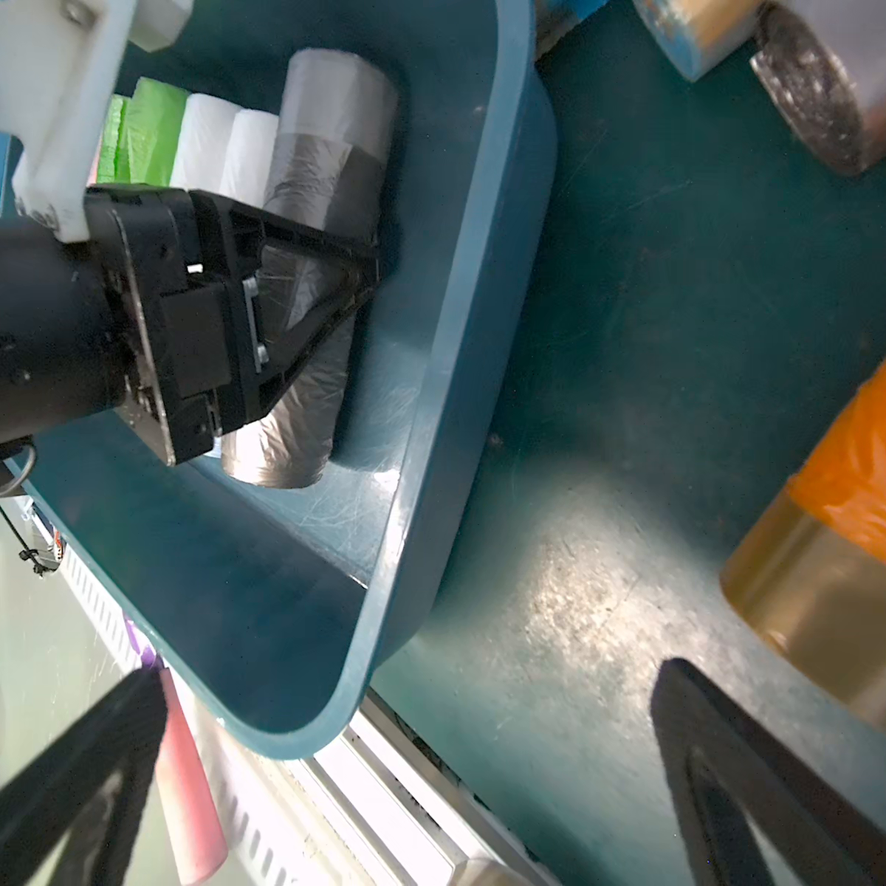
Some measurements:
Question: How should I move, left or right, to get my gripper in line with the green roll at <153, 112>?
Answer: left

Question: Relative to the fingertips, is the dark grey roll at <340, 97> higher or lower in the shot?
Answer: Higher.

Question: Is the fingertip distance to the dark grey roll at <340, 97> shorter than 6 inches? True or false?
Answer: False.

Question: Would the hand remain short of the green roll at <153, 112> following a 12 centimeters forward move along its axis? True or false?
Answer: True.

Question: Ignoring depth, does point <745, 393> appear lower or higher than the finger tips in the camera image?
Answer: Higher.

